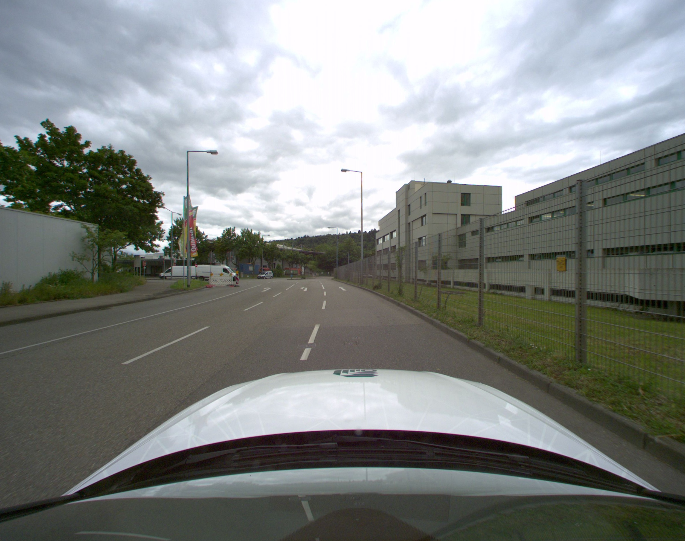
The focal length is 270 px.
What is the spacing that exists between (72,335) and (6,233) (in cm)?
1220

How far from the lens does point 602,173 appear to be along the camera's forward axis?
10.3ft

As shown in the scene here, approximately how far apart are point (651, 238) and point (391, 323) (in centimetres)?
2276

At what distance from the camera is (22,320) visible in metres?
9.11

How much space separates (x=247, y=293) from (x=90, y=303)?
26.9ft

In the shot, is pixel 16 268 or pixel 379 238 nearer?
pixel 16 268

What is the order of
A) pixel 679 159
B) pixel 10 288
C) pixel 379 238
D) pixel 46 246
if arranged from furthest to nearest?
pixel 379 238 > pixel 46 246 > pixel 10 288 > pixel 679 159

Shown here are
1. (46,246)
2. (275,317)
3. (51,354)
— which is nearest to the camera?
(51,354)

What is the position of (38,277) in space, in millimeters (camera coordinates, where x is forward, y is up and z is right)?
(15214, -385, -16660)

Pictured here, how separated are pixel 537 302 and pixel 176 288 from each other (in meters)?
27.9

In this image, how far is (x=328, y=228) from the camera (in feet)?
190

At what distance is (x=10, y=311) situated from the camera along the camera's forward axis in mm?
10253

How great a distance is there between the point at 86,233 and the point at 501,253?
2351 centimetres

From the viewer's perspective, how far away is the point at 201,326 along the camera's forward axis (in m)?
7.92

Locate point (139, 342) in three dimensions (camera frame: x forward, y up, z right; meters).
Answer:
(6.19, -1.62, -4.56)

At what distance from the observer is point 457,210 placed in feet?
141

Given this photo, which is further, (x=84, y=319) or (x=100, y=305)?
(x=100, y=305)

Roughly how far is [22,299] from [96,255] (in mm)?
7684

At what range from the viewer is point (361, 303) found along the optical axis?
12.3 meters

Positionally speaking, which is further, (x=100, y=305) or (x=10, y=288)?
(x=10, y=288)

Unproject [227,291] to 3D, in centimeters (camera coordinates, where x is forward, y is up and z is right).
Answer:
(2104, -164, -892)

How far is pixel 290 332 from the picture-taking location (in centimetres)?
678

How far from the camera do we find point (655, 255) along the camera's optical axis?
17.5 m
